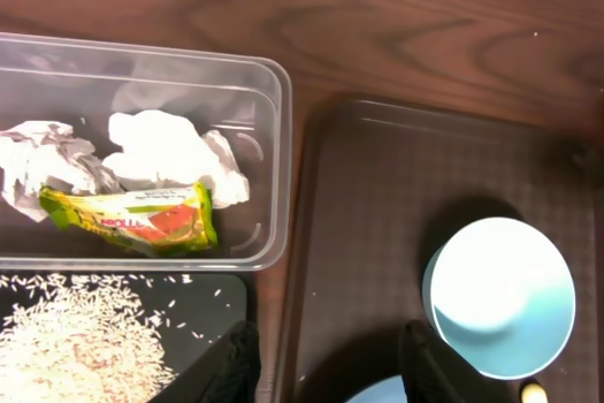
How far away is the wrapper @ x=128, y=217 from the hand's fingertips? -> 217 mm
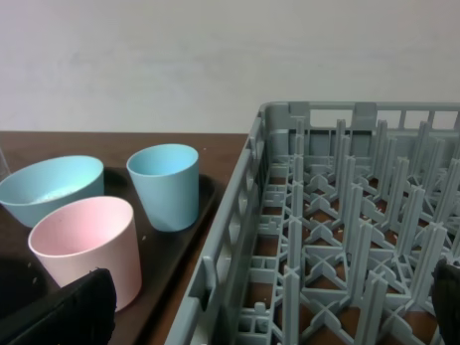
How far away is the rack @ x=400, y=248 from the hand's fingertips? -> 257 mm
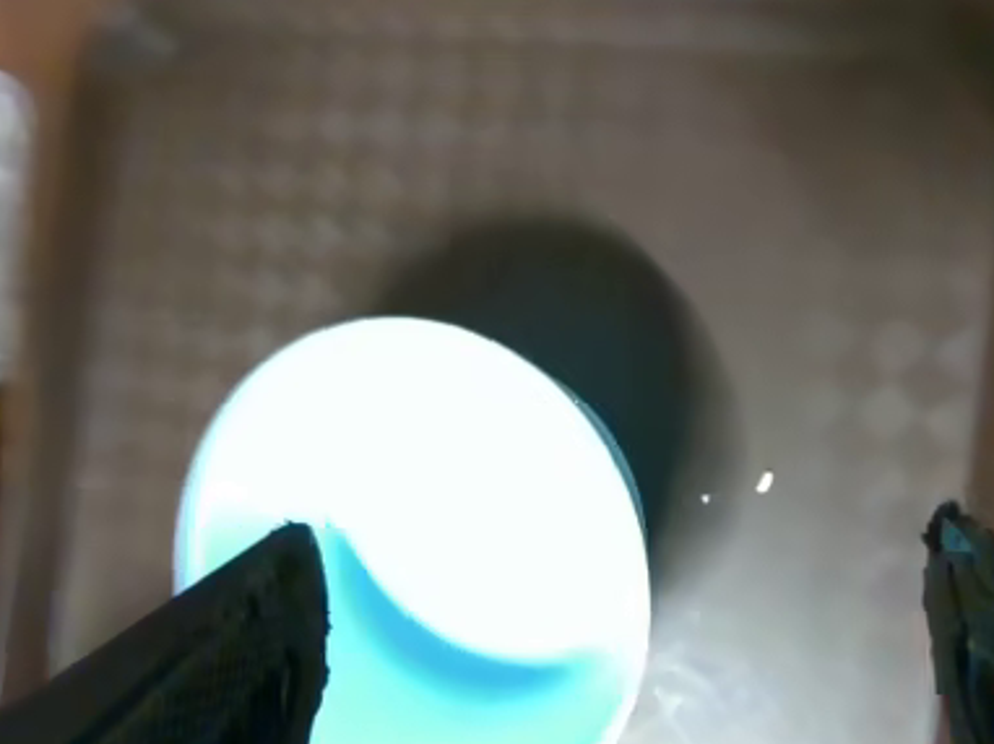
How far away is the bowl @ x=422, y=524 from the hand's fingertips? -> 156 mm
